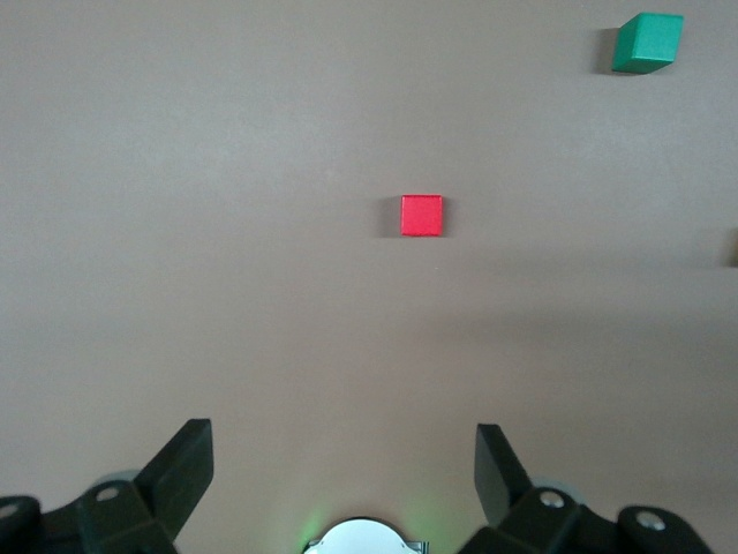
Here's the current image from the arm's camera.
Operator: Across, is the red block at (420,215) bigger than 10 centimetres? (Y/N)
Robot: N.
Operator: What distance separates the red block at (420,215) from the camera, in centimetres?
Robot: About 55.6 centimetres.
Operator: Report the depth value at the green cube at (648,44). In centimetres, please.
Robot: About 50.3 centimetres.
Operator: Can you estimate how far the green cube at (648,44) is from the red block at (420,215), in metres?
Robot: About 0.320 metres.
